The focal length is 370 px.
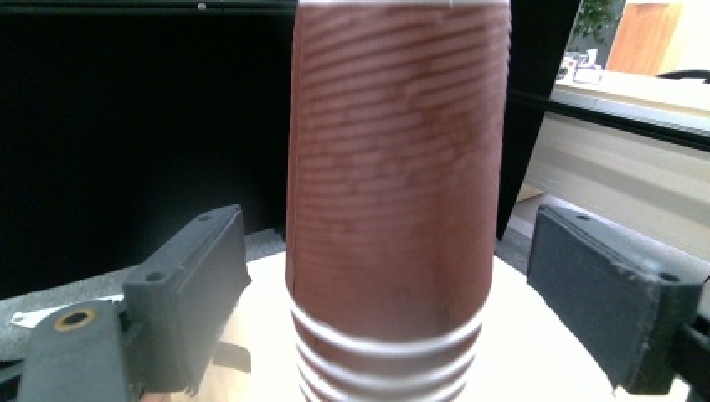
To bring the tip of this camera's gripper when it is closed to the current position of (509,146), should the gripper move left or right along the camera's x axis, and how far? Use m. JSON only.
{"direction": "right", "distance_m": 0.582}

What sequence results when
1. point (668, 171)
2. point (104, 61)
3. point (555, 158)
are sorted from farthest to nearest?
point (555, 158), point (668, 171), point (104, 61)

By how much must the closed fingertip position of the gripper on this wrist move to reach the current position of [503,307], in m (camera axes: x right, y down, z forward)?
(0.201, 0.145, 0.400)

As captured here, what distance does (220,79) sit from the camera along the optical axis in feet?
3.752

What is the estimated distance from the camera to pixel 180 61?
1077mm

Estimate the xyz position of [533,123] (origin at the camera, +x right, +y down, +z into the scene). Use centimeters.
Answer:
(66.7, -28.8, 135.1)

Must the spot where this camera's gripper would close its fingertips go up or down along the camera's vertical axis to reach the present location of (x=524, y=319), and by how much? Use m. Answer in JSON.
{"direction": "down", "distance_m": 0.155}

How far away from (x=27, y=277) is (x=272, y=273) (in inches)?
39.80

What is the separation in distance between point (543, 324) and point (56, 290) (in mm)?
1380

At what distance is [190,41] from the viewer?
1.071m

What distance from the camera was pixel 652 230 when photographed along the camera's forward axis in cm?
138.9

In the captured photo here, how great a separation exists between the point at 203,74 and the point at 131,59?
0.628 feet

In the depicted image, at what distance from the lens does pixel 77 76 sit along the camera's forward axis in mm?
983

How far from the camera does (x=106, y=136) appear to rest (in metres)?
1.060

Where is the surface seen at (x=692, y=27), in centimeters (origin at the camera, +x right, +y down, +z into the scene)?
(300.7, -153.8, 323.1)

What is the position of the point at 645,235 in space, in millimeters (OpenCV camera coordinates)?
(1139, 137, 1412)

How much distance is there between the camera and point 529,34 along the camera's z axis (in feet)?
3.798

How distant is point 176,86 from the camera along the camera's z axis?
43.14 inches

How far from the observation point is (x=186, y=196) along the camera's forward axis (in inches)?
48.29

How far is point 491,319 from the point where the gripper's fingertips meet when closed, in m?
0.449

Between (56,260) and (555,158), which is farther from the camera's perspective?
(555,158)

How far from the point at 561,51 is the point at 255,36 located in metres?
1.020

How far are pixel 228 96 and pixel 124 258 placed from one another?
647mm

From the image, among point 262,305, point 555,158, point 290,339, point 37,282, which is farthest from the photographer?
point 555,158

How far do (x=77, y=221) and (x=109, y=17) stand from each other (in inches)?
23.78

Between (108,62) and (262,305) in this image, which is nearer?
(262,305)

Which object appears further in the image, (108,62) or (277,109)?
(277,109)
